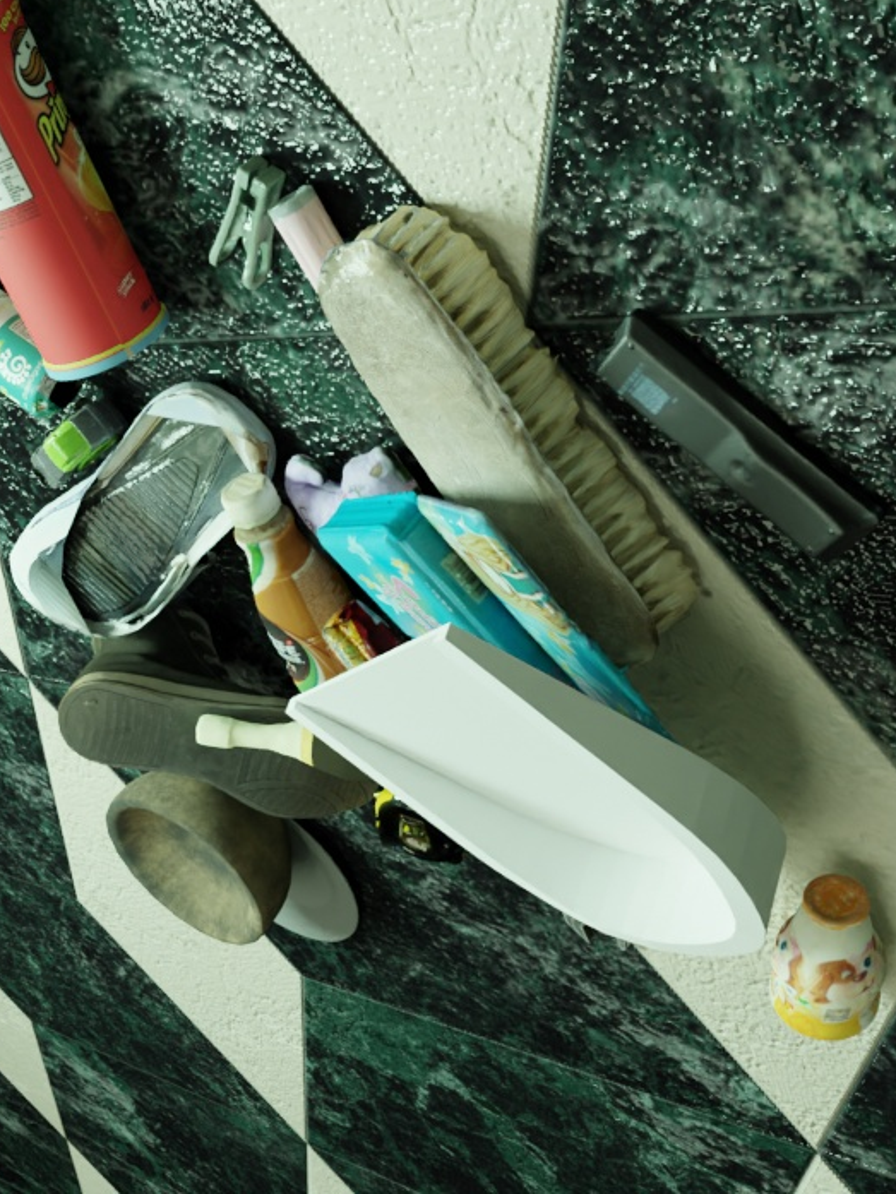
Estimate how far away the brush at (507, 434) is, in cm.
80.3
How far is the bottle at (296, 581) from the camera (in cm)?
98.6
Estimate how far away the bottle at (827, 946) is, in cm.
90.2
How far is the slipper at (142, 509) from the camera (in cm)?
105.1
